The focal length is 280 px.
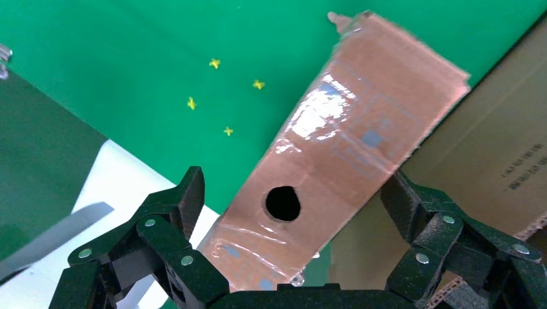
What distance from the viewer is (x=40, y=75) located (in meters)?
0.403

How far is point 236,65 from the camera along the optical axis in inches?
13.58

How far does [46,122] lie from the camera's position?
0.441 metres

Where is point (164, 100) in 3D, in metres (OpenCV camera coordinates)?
(-0.150, -0.077, 0.380)

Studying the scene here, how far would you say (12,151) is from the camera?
48.0cm

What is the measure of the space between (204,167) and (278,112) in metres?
0.137

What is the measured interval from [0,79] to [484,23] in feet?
2.117

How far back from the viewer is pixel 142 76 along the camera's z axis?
37.3cm

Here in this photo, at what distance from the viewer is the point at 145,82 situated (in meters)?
0.375

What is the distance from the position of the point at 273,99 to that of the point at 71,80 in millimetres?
292

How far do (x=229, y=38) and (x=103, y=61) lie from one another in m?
0.182

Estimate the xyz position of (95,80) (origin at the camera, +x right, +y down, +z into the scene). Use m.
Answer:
(-0.251, -0.108, 0.388)

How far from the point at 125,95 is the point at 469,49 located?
1.389 ft

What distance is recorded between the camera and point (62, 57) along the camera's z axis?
386 mm

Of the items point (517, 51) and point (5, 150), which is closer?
point (517, 51)

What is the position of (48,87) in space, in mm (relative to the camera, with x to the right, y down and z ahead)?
(-332, -103, 406)

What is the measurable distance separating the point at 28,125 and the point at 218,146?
1.075 ft

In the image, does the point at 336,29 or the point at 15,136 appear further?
the point at 15,136

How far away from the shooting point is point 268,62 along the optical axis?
33.6cm

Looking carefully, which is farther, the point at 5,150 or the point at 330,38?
the point at 5,150

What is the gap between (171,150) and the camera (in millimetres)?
405
